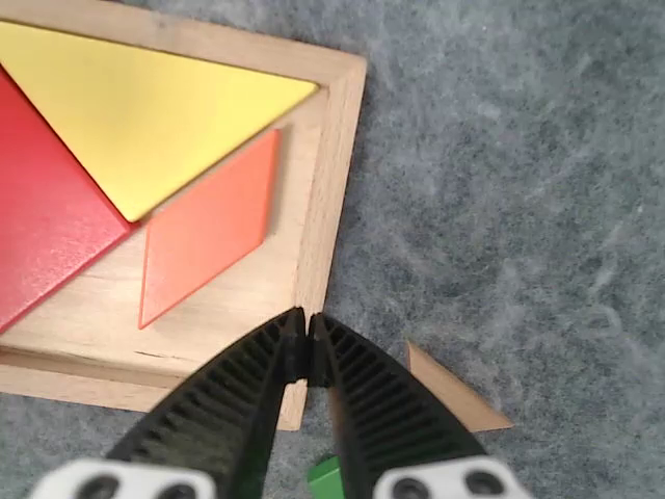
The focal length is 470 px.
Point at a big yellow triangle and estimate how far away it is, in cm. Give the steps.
Location: (147, 115)
Endpoints: (125, 218), (159, 51)
Apparent size = √((159 - 125)² + (218 - 51)²) = 170 px
Actual size ≈ 5.2 cm
Distance = focal length × actual size / apparent size = 470 × 5.2 / 170 = 14.4 cm
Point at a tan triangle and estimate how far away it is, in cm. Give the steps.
Location: (452, 395)
Endpoints: (407, 355), (495, 430)
Apparent size = √((495 - 407)² + (430 - 355)²) = 116 px
Actual size ≈ 4.0 cm
Distance = focal length × actual size / apparent size = 470 × 4.0 / 116 = 16.2 cm
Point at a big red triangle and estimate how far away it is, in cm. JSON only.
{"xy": [42, 218], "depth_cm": 14.8}
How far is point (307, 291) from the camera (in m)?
0.160
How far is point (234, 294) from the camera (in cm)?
16.0
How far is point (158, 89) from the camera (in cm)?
14.4
